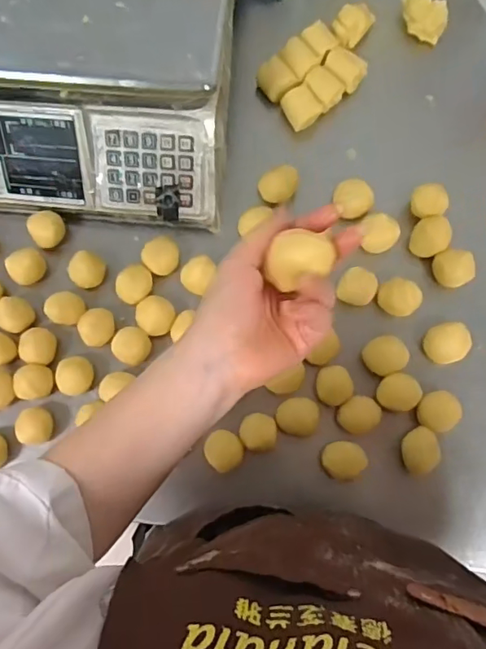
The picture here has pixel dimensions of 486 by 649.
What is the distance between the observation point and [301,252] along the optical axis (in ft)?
1.15

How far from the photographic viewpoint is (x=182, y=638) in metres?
0.22

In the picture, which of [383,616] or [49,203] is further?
[49,203]

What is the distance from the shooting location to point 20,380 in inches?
22.39

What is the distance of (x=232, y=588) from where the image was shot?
0.824 feet

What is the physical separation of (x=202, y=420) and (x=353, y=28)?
0.55 m

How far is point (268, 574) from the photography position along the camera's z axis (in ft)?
0.85

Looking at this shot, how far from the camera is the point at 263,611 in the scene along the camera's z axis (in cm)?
24.5

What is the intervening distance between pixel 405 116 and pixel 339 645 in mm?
603

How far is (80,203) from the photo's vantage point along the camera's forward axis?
61.1 cm

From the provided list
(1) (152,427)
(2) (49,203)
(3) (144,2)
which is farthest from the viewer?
(2) (49,203)

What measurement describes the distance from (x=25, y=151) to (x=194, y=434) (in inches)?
16.32

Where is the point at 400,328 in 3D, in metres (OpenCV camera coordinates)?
(0.176, 0.007, 0.608)

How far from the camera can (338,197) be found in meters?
0.63

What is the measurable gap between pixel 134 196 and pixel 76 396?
9.32 inches

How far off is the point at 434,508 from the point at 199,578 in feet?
1.32

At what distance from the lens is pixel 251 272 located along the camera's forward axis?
1.152 ft

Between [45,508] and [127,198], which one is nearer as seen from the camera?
[45,508]

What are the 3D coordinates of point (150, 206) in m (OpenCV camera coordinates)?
(-0.107, -0.133, 0.607)

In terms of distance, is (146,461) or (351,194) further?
(351,194)

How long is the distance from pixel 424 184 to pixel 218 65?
264 millimetres

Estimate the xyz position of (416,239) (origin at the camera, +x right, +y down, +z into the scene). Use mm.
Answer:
(192, -92, 613)

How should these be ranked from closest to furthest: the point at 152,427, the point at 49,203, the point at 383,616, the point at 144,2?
the point at 383,616, the point at 152,427, the point at 144,2, the point at 49,203
